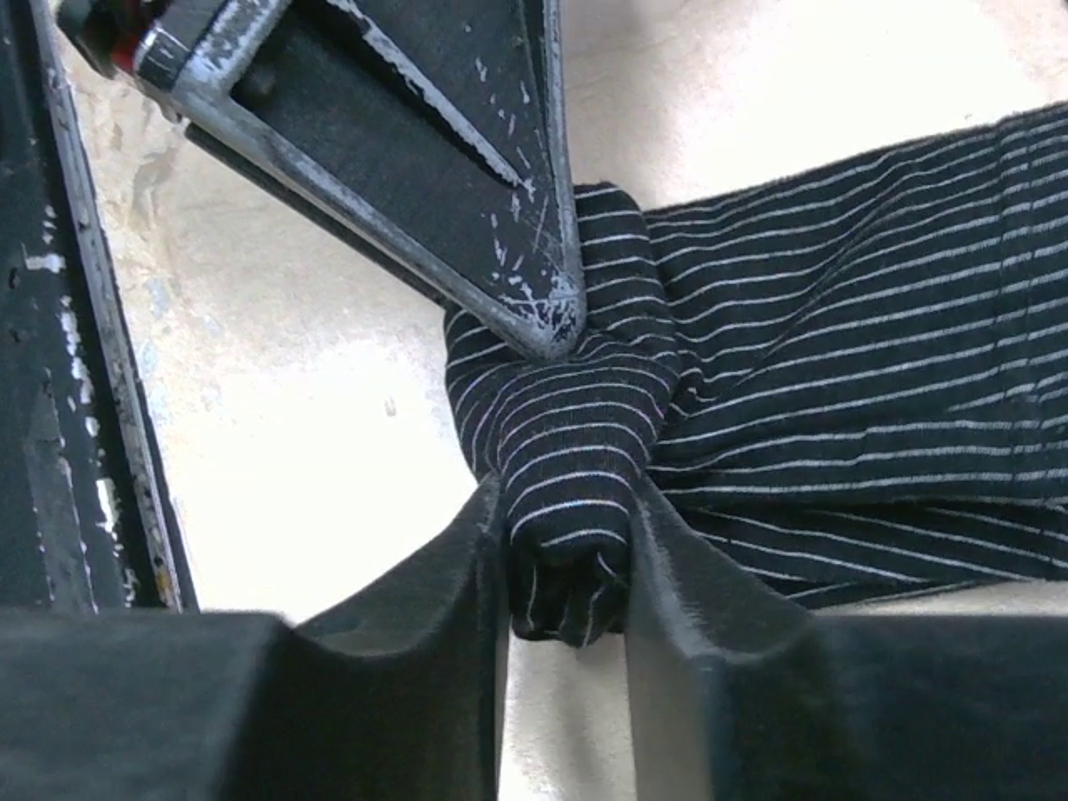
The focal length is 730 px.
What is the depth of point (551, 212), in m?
0.14
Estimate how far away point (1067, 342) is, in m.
0.14
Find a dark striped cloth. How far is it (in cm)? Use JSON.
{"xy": [918, 366], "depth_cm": 14.5}
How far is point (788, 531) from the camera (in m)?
0.15
